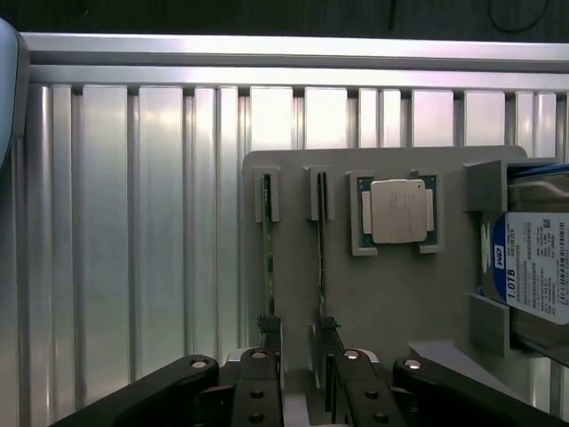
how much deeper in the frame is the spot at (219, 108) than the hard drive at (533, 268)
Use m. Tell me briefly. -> The spot at (219, 108) sits 0.055 metres further back.
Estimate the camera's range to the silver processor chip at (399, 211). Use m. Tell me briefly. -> Roughly 0.237 metres.
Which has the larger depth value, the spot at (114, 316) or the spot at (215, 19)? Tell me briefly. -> I think the spot at (215, 19).
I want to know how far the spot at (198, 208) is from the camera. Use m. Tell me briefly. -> Close to 0.254 metres.
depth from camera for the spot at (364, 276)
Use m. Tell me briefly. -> It's about 0.250 metres away.
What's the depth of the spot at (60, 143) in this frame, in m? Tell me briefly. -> Its depth is about 0.248 metres.
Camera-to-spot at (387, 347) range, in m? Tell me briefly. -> The camera is 0.252 metres from the spot at (387, 347).
